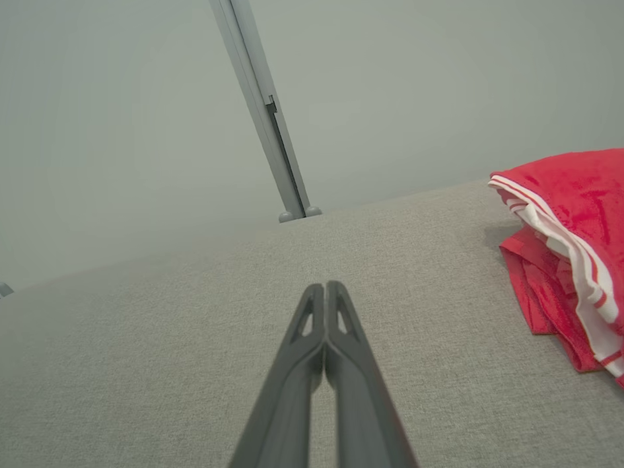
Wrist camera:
Guess how far the point at [368, 62] is from the lens. Answer in centimeters. No need to be exact. -> 66 cm
Give me the range from the camera to the point at [248, 66]. Answer in centimeters. No need to be exact. -> 69 cm
Compute the depth of the point at [244, 204] in camera coordinates. Answer in centimeters. No need to be exact. -> 84 cm
